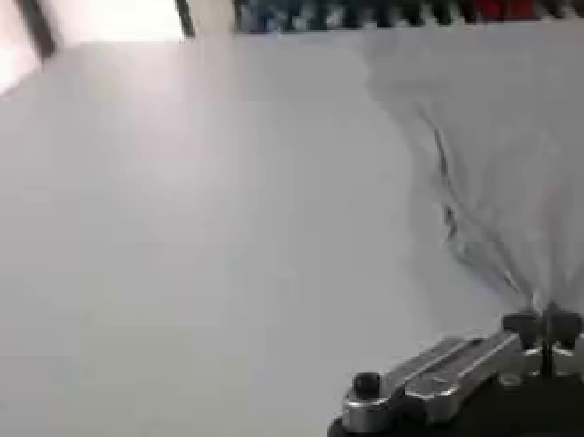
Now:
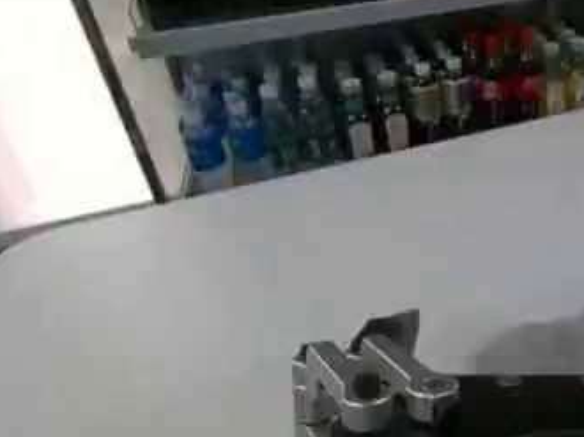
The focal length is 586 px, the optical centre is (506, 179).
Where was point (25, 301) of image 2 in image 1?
[71, 67]
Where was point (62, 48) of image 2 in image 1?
out of view
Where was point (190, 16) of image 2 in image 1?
out of view
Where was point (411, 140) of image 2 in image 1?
hidden
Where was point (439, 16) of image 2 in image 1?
out of view
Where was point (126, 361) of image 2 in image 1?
[111, 91]
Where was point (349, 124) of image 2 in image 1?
hidden
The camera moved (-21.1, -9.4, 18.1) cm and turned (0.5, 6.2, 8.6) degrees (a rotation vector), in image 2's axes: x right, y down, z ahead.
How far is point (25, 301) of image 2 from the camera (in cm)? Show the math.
In image 1: (71, 67)
Lens distortion: small
Corrected for the turn = (71, 67) rotated by (-0.5, -6.2, -8.6) degrees = (-49, 139)
Shift in y = 139 - 301 = -162 px
Pixels from centre = 139 - 179 = -40 px
Depth = (focal length * move down - pixels from centre * move ahead) / shift = (586 * (-9.4) - (-40) * 18.1) / (-162) = (-5508.4 - (-724)) / (-162) = -4784.4 / (-162) = 29.5 cm
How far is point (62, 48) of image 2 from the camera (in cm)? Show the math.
In image 1: out of view, so can't triangulate
Estimated depth ≈ 147.6 cm
